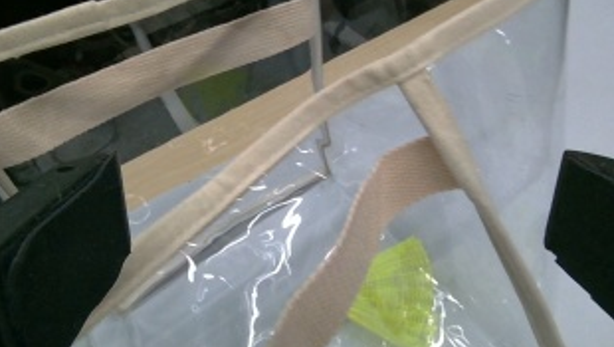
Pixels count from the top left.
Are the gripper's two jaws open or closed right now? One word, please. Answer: Open
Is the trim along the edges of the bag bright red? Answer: No, it's beige
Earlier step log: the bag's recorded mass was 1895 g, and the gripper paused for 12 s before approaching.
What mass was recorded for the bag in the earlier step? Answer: 1895 g
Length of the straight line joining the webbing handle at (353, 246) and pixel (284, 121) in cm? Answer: About 4.8cm
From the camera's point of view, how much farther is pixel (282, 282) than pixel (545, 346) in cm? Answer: About 12.2cm
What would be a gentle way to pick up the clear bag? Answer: Lift it by its fabric straps
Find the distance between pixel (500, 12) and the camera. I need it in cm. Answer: About 14.8cm
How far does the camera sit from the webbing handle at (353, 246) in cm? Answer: About 14.1cm
